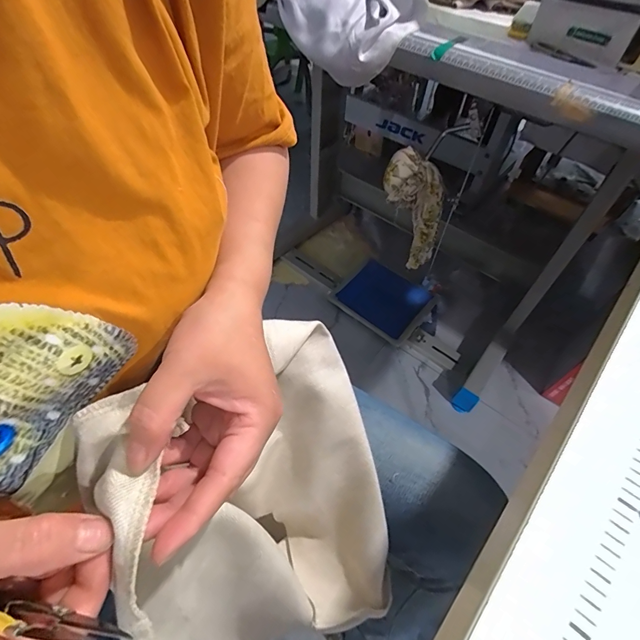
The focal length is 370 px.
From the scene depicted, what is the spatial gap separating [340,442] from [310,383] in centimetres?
6.1

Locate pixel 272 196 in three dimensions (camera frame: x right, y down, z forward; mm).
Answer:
(-40, -103, 311)

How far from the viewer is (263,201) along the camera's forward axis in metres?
0.298

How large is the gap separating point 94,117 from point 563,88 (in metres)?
0.605

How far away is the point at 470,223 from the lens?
152.0 cm

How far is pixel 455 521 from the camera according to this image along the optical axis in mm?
327

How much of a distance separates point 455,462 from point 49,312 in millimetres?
344

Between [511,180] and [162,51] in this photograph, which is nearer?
[162,51]

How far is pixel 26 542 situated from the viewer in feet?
0.483

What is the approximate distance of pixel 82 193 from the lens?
0.166 meters

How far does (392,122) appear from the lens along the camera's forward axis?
160.6 cm

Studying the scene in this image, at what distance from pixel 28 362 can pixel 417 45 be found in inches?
26.16

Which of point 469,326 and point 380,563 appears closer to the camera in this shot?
point 380,563

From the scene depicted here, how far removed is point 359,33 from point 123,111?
1.959 ft

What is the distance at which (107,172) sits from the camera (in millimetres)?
165

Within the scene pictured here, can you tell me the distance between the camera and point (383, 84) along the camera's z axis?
1.740 m

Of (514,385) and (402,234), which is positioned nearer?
(514,385)

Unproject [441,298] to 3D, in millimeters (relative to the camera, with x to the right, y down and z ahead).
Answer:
(385, -70, 1185)

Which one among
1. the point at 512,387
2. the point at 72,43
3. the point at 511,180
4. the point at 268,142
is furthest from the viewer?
the point at 511,180

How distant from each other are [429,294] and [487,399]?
0.352 m

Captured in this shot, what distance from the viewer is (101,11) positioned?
151mm

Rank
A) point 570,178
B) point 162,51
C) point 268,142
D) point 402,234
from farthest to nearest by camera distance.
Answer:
point 570,178
point 402,234
point 268,142
point 162,51

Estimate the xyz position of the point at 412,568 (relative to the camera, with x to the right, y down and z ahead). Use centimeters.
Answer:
(8.8, 23.6, 35.5)
